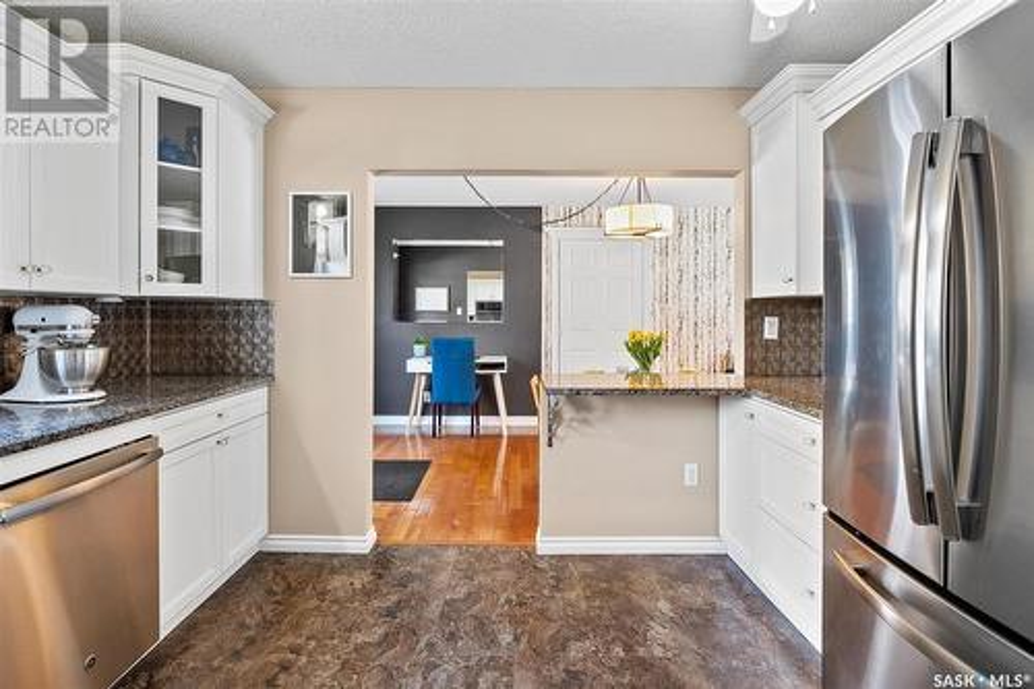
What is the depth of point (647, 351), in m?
3.465
